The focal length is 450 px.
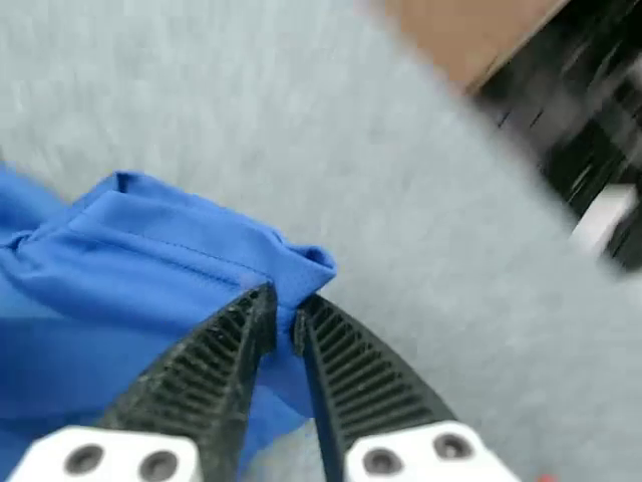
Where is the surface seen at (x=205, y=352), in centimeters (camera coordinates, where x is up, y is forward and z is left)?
(-2.6, 10.2, 2.4)

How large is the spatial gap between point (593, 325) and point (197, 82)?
1.257 ft

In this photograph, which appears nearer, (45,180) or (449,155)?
(45,180)

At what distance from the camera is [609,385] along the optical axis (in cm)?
36.5

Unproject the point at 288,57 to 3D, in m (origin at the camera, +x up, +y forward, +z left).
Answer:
(0.156, 0.400, 0.023)

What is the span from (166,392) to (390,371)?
4.6cm

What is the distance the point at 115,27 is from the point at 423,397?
15.32 inches

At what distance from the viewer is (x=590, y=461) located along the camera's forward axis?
0.339 m

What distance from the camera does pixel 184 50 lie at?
1.242 ft

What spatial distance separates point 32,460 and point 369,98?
38.4 centimetres

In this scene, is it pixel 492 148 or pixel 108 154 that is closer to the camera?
pixel 108 154

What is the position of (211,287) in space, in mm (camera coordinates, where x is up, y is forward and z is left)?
(-16, 145, 33)

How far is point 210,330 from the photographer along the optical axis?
11.0cm

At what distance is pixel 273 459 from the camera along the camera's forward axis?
294 mm

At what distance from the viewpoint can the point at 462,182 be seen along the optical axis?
1.325 ft

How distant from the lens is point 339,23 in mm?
436

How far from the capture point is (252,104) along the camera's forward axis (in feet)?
1.229

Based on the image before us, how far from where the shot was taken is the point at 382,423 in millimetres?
85

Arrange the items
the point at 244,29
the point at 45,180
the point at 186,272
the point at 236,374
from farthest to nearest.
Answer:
the point at 244,29 > the point at 45,180 > the point at 186,272 > the point at 236,374

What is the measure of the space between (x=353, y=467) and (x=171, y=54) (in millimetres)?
373

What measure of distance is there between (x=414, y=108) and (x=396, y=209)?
0.357ft

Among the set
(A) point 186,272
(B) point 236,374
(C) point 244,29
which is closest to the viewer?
(B) point 236,374
